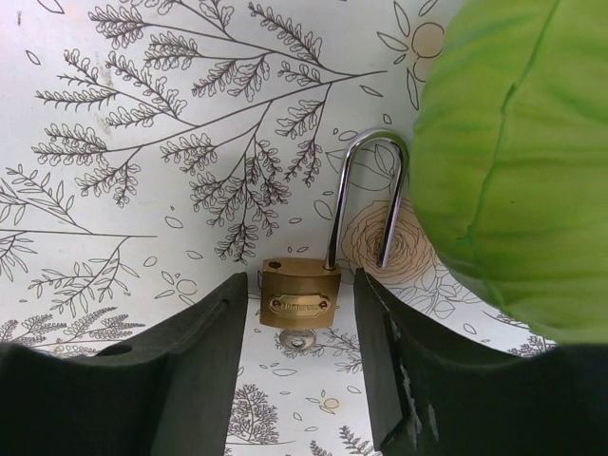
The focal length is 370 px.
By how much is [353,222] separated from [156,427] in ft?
0.322

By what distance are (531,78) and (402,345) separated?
0.056m

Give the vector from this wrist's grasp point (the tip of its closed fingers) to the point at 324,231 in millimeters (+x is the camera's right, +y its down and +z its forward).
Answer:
(9, -19, -6)

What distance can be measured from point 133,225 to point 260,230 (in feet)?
0.157

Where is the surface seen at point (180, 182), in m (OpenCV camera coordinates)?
(-0.044, -0.018, 0.133)

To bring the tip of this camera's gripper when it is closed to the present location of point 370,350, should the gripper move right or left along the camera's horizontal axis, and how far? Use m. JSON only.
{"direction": "right", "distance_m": 0.022}

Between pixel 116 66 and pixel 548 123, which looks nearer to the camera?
pixel 548 123

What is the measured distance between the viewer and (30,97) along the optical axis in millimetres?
119

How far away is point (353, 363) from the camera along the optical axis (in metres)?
0.174

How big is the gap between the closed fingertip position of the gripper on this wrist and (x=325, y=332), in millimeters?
32

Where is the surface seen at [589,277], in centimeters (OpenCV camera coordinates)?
(5.2, 0.8, 6.7)

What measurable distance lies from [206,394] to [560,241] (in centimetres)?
8.1

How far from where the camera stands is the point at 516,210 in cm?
6.9

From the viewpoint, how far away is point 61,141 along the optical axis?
0.410 feet

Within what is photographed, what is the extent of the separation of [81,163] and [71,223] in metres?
0.025

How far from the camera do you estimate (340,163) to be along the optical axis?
131mm

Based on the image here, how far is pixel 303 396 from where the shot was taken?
18.3 cm

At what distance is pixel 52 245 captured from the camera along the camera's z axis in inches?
5.60

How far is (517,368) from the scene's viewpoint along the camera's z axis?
0.135ft

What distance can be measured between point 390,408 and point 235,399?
11.7 cm

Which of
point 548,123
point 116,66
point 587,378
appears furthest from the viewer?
point 116,66

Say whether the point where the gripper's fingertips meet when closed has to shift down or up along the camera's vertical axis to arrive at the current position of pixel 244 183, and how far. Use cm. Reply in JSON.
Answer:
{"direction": "up", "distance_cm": 3.6}

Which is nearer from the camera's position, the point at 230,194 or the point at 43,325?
the point at 230,194

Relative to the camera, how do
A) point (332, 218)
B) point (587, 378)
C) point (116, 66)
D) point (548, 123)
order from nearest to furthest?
point (587, 378)
point (548, 123)
point (116, 66)
point (332, 218)

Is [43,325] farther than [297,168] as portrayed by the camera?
Yes

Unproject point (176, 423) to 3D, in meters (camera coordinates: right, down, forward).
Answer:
(-0.023, 0.035, 0.068)

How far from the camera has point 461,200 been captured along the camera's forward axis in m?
0.078
